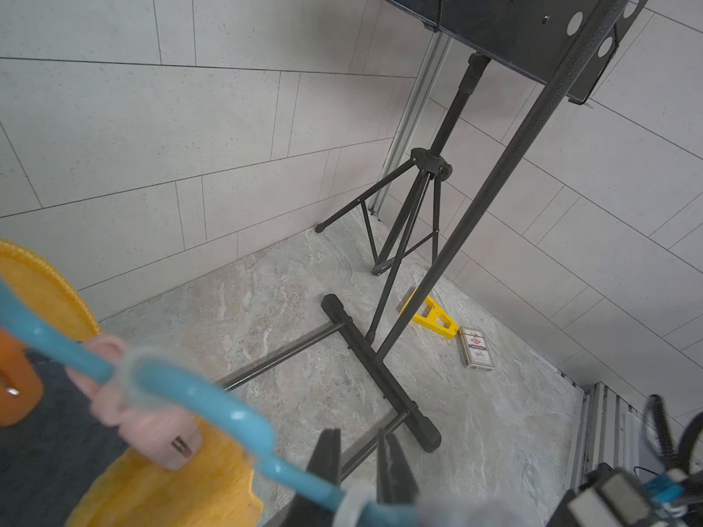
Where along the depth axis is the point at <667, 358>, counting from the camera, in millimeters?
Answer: Measured from the camera, the point at <667, 358> is 584mm away.
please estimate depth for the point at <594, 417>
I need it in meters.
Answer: Looking through the camera, the point at <594, 417> is about 0.608m away.
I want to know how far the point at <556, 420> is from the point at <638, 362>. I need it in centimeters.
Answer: As the crow flies, the point at <556, 420> to the point at <638, 362> is 23.6cm.
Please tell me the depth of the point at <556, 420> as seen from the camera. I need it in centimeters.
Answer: The distance from the camera to the point at <556, 420> is 58.2cm.
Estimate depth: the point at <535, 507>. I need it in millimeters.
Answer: The depth of the point at <535, 507> is 451mm.
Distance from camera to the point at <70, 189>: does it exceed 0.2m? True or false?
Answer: True
